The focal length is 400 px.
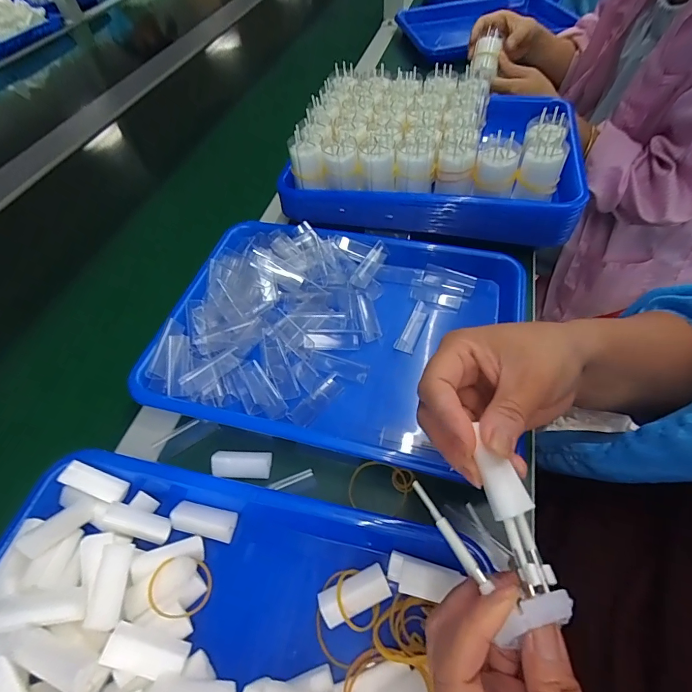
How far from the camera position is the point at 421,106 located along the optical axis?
0.471m

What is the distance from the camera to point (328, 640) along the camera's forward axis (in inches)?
10.04

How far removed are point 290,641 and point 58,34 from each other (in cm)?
146.2

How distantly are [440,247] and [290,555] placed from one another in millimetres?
327

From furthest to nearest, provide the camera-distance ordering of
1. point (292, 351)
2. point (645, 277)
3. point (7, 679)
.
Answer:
point (645, 277) → point (292, 351) → point (7, 679)

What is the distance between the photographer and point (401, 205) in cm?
43.5

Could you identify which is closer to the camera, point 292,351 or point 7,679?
point 7,679

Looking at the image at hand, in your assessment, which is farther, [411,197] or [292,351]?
[411,197]

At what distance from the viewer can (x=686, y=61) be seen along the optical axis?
1.645ft

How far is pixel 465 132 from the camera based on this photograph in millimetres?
417

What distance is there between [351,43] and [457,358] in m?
1.119

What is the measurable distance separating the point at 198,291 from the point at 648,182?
0.628 metres

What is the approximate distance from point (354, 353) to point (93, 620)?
264 millimetres

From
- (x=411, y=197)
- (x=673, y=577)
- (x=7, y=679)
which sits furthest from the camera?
(x=411, y=197)

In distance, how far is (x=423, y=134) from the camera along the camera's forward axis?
1.417ft

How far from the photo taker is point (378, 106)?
479 mm

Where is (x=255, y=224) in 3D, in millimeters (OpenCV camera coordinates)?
(-106, -143, 468)

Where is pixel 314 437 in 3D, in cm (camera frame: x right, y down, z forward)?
(-2.4, 7.0, 31.4)

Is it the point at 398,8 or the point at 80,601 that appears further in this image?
the point at 398,8

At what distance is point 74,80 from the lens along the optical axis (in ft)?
3.751

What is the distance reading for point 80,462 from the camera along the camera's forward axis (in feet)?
0.999

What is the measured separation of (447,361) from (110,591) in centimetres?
24.7

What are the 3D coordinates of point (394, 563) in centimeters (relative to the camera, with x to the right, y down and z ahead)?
(3.2, 14.2, 26.4)
